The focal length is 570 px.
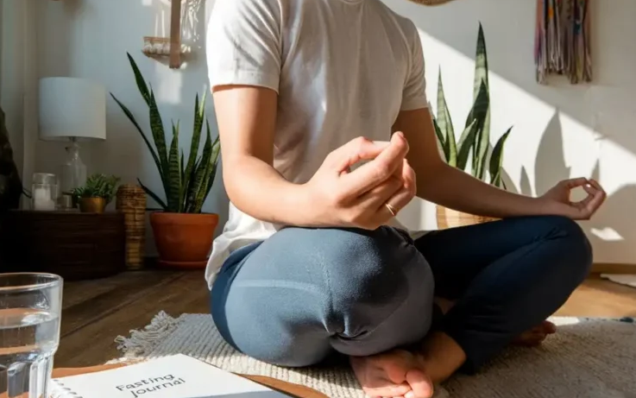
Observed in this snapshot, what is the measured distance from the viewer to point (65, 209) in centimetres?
219

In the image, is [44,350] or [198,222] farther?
[198,222]

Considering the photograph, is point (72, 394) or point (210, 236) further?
point (210, 236)

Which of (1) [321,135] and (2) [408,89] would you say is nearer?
(1) [321,135]

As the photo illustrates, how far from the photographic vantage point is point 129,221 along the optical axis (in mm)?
2351

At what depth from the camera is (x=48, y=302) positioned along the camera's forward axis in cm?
49

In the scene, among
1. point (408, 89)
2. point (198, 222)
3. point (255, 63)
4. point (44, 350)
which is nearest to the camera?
point (44, 350)

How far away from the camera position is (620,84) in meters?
2.68

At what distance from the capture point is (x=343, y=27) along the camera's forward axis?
0.92 metres

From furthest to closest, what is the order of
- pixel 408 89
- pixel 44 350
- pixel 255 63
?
pixel 408 89 > pixel 255 63 > pixel 44 350

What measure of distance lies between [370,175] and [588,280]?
2.28 metres

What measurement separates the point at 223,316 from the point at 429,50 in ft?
6.87

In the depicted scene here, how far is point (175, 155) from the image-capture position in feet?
7.59

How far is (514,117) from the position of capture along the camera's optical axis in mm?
2652

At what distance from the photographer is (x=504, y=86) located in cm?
267

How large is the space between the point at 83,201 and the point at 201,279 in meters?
0.55

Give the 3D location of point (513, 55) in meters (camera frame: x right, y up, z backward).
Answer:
(0.91, 0.67, -2.68)

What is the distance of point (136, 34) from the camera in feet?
8.57

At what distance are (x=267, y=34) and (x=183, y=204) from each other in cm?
164

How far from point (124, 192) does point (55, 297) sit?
196 centimetres

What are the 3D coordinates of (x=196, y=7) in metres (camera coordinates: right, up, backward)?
(-0.55, 0.87, -2.62)

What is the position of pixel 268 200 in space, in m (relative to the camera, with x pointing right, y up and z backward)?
(-0.06, 0.00, -0.67)

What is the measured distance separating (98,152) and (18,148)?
0.33m
